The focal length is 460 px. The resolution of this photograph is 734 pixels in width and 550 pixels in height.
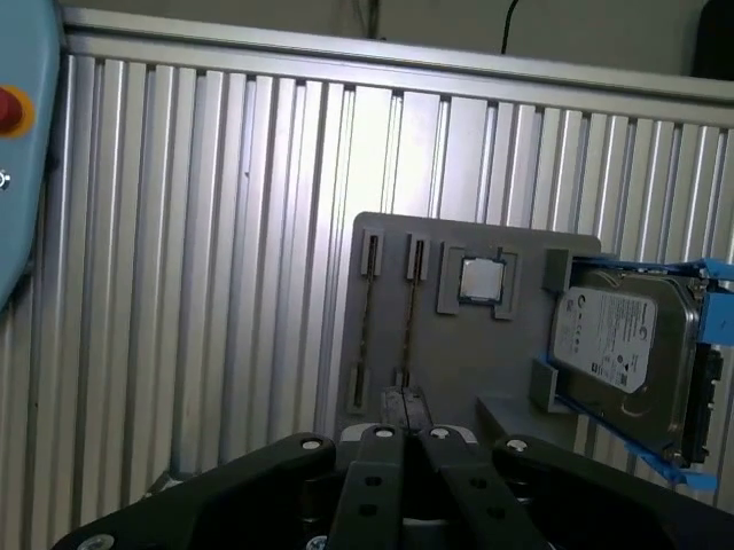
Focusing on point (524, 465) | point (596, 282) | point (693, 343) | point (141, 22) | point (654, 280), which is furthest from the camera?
point (141, 22)

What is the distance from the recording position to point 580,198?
37.5cm

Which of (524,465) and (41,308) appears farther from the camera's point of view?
(41,308)

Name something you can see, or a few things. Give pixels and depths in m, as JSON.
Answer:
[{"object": "ram", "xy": [407, 327], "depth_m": 0.367}, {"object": "flat grey plastic tray", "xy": [459, 367], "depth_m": 0.373}, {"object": "silver hard drive", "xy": [619, 345], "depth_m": 0.281}, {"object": "ribbed aluminium counter", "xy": [208, 288], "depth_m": 0.371}, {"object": "small square silver chip", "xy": [481, 279], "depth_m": 0.358}]

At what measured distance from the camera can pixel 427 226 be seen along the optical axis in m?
0.364

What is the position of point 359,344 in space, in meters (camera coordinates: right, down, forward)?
(-0.007, 0.052, 0.367)

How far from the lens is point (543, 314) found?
0.372 m

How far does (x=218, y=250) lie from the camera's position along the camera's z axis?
1.208ft

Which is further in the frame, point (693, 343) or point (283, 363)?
point (283, 363)

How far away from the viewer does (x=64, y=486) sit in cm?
38.1

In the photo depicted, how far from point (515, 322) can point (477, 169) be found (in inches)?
5.10

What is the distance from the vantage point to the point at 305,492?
106 mm

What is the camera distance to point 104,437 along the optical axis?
1.254ft

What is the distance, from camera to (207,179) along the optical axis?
0.364 m

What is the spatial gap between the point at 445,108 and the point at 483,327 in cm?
18.1

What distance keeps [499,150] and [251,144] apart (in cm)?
20.0

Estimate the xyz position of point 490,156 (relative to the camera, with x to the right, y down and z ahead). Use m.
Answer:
(0.100, -0.102, 0.369)

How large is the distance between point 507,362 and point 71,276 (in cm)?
36.4
